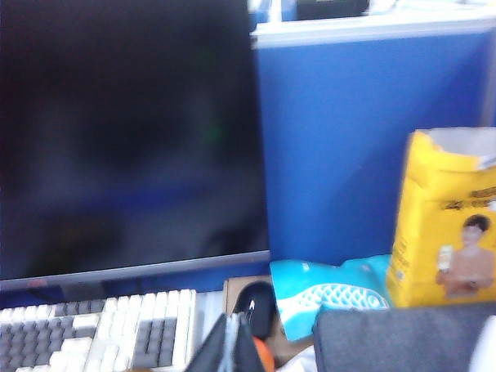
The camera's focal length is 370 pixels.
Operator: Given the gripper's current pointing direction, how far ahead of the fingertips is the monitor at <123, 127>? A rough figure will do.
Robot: 12 inches.
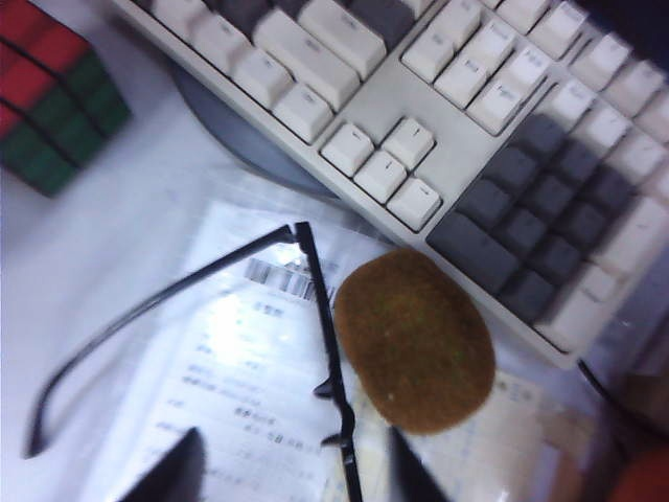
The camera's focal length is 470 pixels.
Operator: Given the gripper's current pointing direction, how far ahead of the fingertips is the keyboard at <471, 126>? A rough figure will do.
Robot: 6 inches.
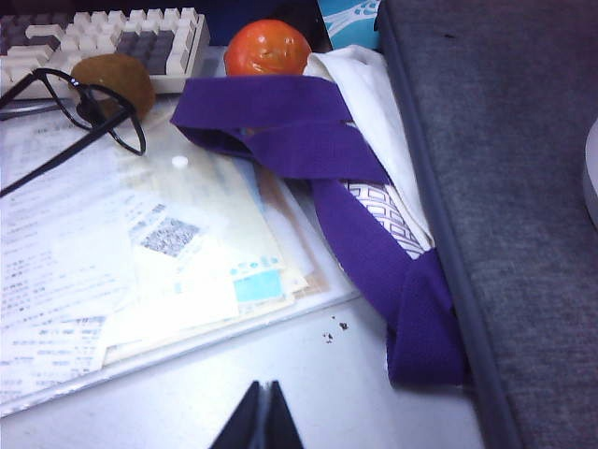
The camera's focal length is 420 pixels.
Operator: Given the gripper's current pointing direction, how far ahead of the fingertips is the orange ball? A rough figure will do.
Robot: 13 inches.
